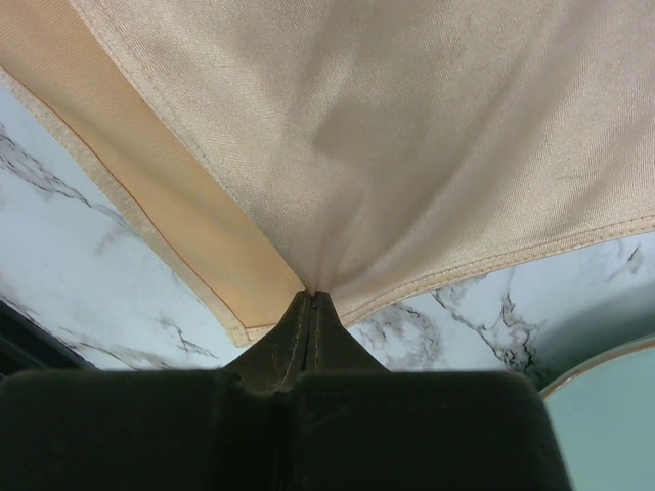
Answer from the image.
How far from the camera would you say the spot at pixel (230, 159) is?
Answer:
0.14 meters
Give me the depth of the spot at pixel (513, 211).
Answer:
0.15 meters
In this image, which is closer: the spot at pixel (62, 451) or the spot at pixel (626, 41)?
Answer:
the spot at pixel (62, 451)
Estimate how far the spot at pixel (62, 451) lies from the spot at pixel (230, 159) in the physical scene.
Answer:
0.12 meters
What's the camera depth reading for the spot at pixel (272, 270)?
Answer:
0.17 meters
How far is the spot at pixel (389, 317) from me, looking through this camera?
Answer:
0.18 meters
The spot at pixel (301, 51) is how far from the camera?
Answer:
0.12 meters
